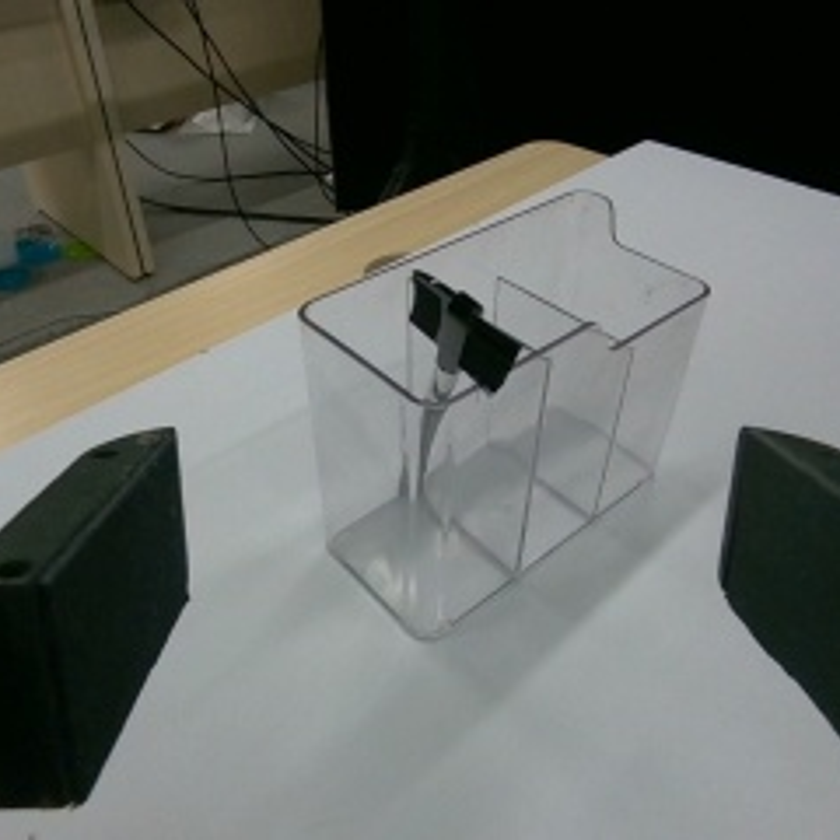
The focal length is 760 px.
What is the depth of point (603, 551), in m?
0.278
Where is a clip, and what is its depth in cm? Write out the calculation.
Position in the image: (463, 334)
Edge pixels: (414, 295), (507, 380)
Size in pixels = sqrt((507 - 414)**2 + (380 - 295)**2) = 126 px
Physical size ~ 2.5 cm
Distance from the camera = focal length * physical size / size in pixels = 760 * 2.5 / 126 = 15.1 cm
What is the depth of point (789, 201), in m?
0.496
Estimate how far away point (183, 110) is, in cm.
157.1
